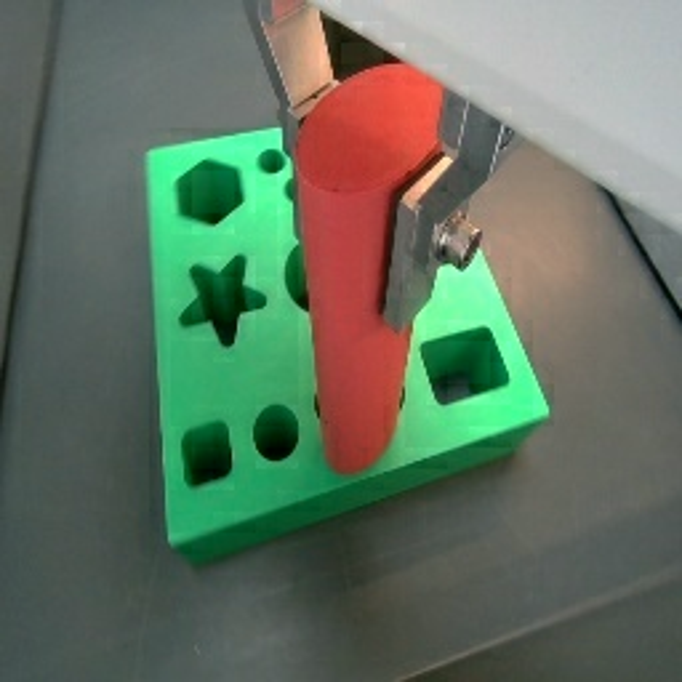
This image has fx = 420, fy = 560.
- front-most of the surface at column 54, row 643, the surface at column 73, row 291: The surface at column 54, row 643.
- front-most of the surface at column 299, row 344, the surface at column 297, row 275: The surface at column 299, row 344.
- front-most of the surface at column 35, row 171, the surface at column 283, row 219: The surface at column 283, row 219.
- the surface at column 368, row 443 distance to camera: 210 millimetres.
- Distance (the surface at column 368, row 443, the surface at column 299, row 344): 80 millimetres.
